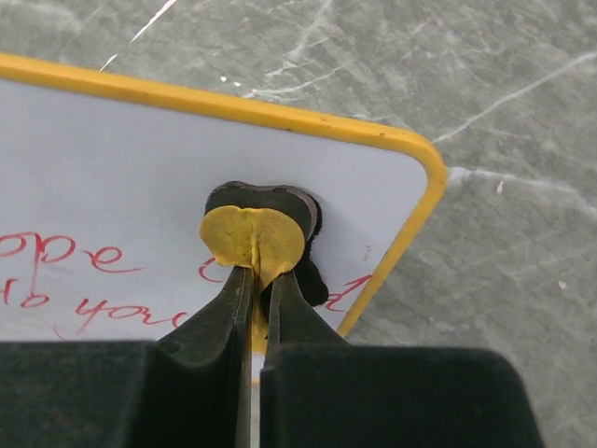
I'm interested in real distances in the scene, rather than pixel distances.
- straight-line distance pixel (63, 42) to pixel (338, 277): 0.27 meters.
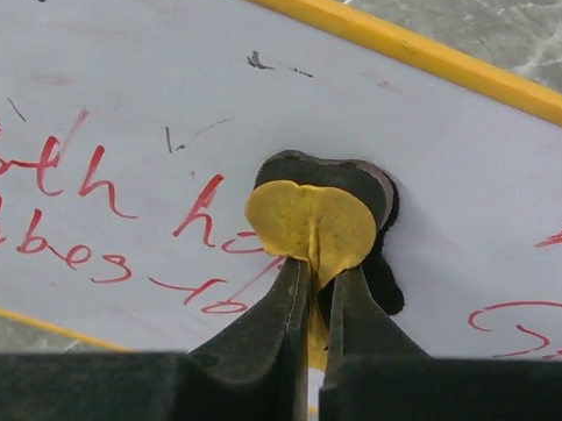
- straight-line distance pixel (514, 30) to pixel (161, 204): 0.22 meters.
